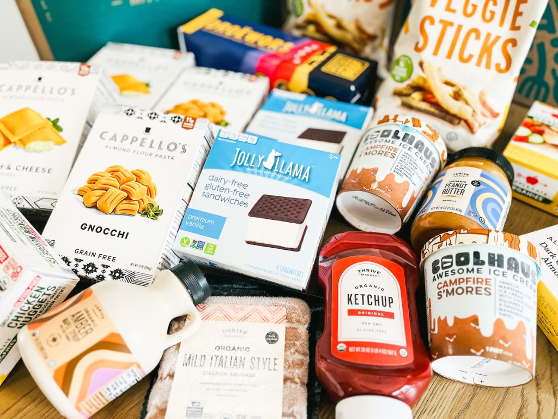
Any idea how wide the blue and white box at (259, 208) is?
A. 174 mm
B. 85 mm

A

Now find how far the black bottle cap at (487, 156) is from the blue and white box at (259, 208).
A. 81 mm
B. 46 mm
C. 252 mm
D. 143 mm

C

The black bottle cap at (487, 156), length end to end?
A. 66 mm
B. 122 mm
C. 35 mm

A

